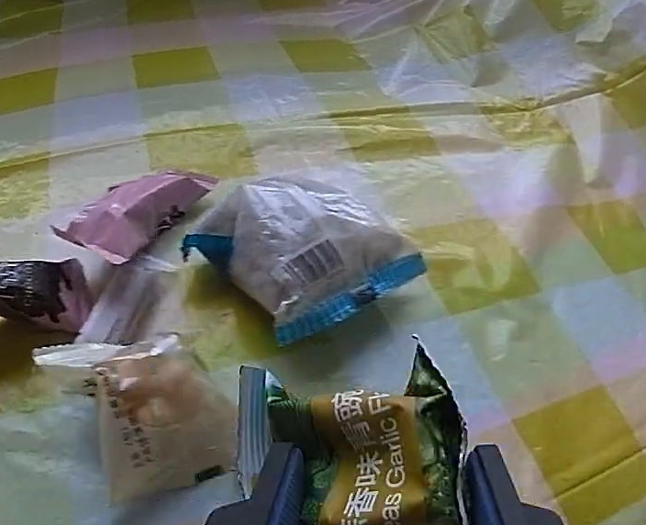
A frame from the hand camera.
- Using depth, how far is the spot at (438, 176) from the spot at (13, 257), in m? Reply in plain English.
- A straight line from the spot at (438, 176) to the spot at (13, 257) would be 0.232 meters long.
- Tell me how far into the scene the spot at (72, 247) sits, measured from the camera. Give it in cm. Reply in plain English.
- The camera is separated from the spot at (72, 247) by 24.9 centimeters.
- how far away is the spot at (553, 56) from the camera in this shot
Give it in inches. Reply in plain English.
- Along the camera's viewing axis, the spot at (553, 56) is 16.4 inches out.
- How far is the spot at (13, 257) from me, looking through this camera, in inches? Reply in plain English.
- The range from the camera to the spot at (13, 257) is 9.4 inches.
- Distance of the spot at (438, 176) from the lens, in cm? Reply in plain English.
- The estimated depth of the spot at (438, 176) from the camera is 32.1 centimeters.
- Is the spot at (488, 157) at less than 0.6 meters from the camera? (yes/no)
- yes
